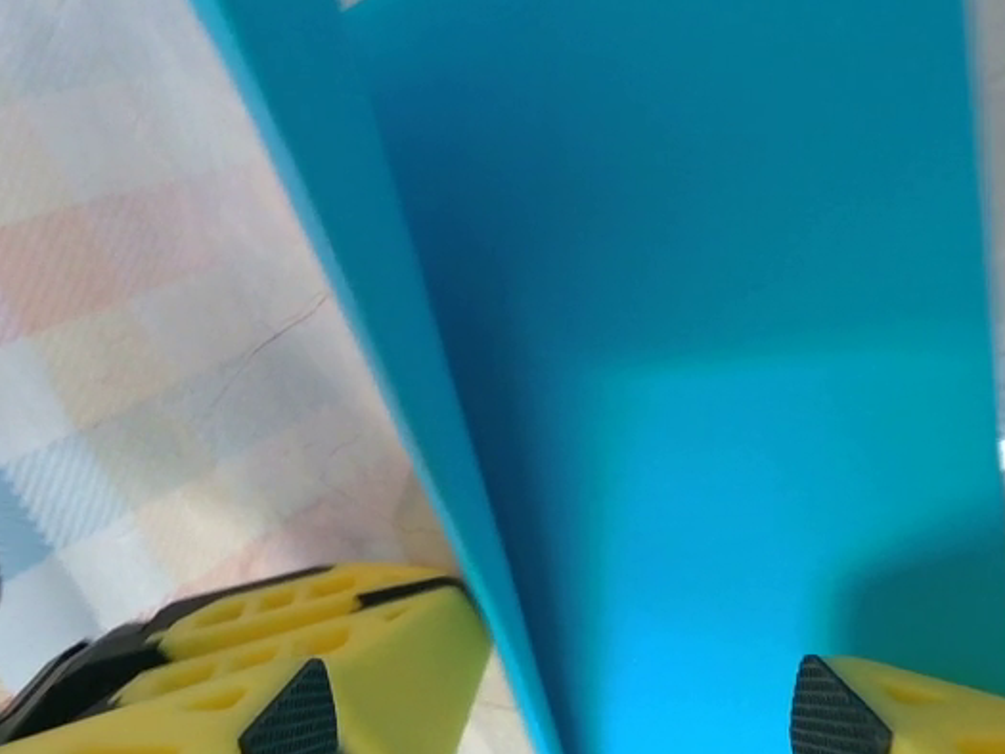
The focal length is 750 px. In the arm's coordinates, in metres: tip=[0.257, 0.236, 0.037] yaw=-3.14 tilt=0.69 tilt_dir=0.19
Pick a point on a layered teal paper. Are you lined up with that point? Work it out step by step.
Layered teal paper: at (638, 207)
Where the gripper would land if lowered vertically: (682, 565)
Gap right in the image ≈ -0.010 m
Gap up in the image ≈ 0.052 m
Image right, in the arm's axes = (cos(yaw), sin(yaw)) = (cos(-3.14), sin(-3.14)) = (-1.000, -0.002)
Image up, in the arm's axes = (-sin(yaw), cos(yaw)) = (0.002, -1.000)
Move = gap right · image right + gap up · image up = -0.010 · (-1.000, -0.002) + 0.052 · (0.002, -1.000) = (0.010, -0.052) m
Target = tip + move = (0.257, 0.236) + (0.010, -0.052) = (0.267, 0.184) m
Length of the move = √(0.010² + (-0.052)²) = 0.053 m
Lined up (within 0.02 m)? 0.053 ≥ 0.02, so no
